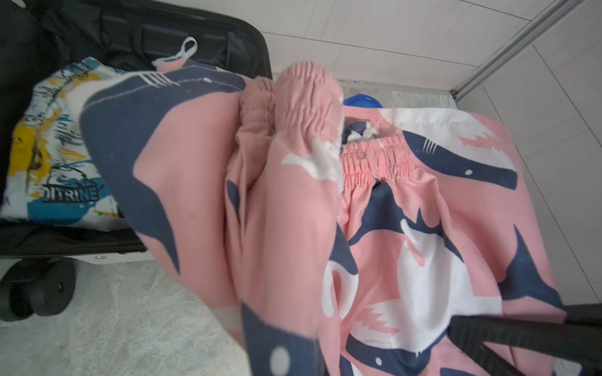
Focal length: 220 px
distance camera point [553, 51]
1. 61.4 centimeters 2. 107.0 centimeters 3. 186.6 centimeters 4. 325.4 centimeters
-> 1
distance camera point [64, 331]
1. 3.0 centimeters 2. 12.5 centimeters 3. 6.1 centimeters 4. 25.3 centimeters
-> 4
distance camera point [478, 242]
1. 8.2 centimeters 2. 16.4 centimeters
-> 2
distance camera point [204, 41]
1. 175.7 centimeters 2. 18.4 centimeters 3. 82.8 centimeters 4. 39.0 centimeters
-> 4
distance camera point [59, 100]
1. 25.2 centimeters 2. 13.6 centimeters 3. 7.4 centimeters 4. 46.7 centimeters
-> 1
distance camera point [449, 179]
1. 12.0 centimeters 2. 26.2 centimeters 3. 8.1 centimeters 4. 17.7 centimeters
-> 4
